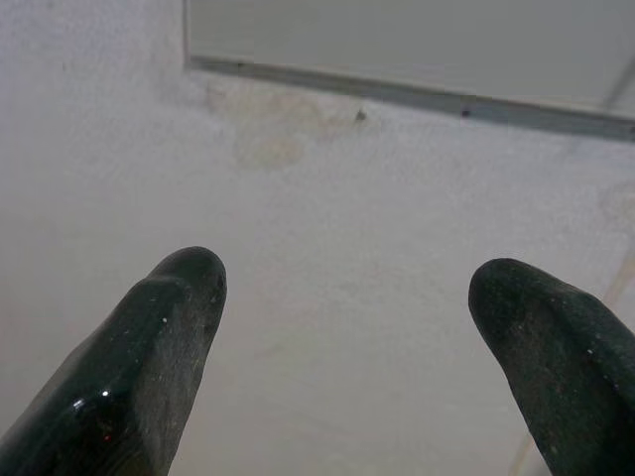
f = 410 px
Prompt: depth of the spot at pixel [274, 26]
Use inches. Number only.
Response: 8.0

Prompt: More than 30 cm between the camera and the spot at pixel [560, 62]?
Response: Nope.

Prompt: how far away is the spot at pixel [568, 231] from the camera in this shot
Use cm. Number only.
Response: 24.2

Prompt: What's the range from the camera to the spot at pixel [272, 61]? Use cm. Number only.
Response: 21.2

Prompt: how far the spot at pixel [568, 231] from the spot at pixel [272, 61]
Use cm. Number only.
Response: 19.7

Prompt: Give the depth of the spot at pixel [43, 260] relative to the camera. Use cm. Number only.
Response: 29.9

